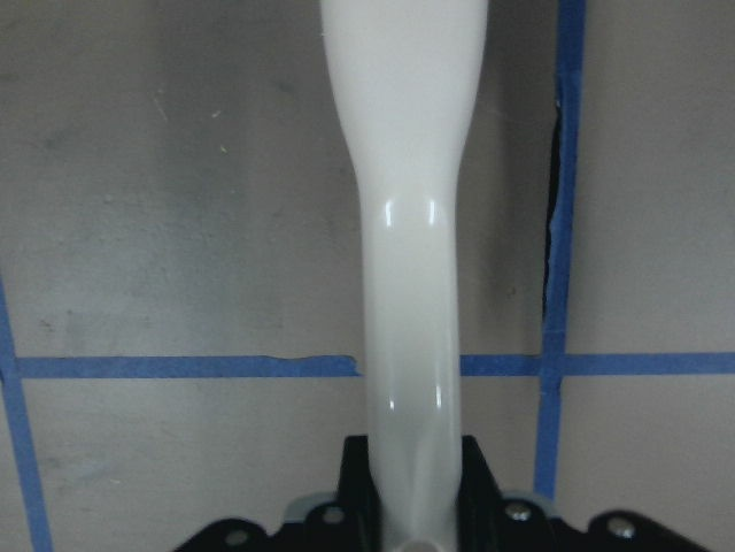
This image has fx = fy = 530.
distance camera the spot at pixel (x=270, y=94)
A) 20.4 centimeters
B) 34.3 centimeters
A
Which one's nearer, the spot at pixel (x=407, y=291) or the spot at pixel (x=572, y=205)?
A) the spot at pixel (x=407, y=291)
B) the spot at pixel (x=572, y=205)
A
Are the camera and the spot at pixel (x=360, y=535) separated by more than 5 centimeters?
A) No
B) Yes
B
What depth would a depth sensor at the camera report for the spot at pixel (x=463, y=84)?
A) 19.0 centimeters
B) 12.0 centimeters
C) 30.2 centimeters
B
Taking depth into account, what's the distance between the spot at pixel (x=360, y=535) and the spot at pixel (x=505, y=434)?
A) 26.5 centimeters
B) 49.3 centimeters
C) 14.2 centimeters
C
Distance of the spot at pixel (x=505, y=434) from the lens?
A) 34.1 centimeters
B) 23.7 centimeters
C) 16.5 centimeters
D) 49.1 centimeters
B
